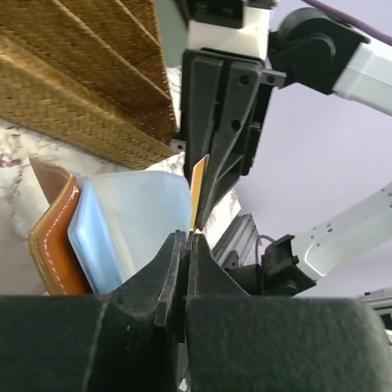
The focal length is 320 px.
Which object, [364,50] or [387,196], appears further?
[387,196]

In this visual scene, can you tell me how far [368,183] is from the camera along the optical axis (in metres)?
0.727

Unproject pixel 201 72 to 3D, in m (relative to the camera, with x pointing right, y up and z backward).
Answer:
(0.004, 0.089, -0.231)

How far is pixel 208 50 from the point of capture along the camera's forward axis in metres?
0.241

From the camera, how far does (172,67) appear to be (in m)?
0.602

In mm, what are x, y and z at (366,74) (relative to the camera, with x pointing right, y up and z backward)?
(162, 115, -299)

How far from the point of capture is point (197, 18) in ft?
0.758

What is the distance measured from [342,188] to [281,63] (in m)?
0.538

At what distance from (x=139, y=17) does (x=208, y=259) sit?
461mm

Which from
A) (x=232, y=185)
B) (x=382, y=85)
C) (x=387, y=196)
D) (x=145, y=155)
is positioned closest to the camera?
(x=232, y=185)

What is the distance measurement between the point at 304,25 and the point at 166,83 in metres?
0.194

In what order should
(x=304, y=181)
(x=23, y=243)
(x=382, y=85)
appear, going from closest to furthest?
(x=23, y=243) < (x=382, y=85) < (x=304, y=181)

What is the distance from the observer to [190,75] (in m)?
0.236

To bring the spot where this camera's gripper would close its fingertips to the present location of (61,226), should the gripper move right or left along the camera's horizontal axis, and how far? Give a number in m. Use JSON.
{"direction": "left", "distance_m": 0.054}

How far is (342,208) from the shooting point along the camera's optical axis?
2.489 ft

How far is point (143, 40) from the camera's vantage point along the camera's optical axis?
41.9cm

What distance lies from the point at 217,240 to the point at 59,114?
40.1cm

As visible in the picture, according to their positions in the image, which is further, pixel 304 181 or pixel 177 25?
pixel 304 181

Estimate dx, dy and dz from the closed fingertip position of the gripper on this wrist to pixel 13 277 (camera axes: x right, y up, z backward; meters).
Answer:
(-0.124, -0.036, -0.075)

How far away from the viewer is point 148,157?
371 mm

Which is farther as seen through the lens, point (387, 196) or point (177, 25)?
point (177, 25)

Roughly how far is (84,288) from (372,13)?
0.737 m

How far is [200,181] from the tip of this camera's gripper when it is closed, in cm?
9.4

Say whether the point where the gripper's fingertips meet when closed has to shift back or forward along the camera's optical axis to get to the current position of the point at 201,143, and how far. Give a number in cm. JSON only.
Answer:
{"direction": "forward", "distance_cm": 9.3}

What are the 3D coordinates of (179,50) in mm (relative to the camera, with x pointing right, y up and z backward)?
(-29, 254, -560)

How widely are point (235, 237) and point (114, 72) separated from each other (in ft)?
1.447

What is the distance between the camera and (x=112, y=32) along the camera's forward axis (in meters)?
0.399
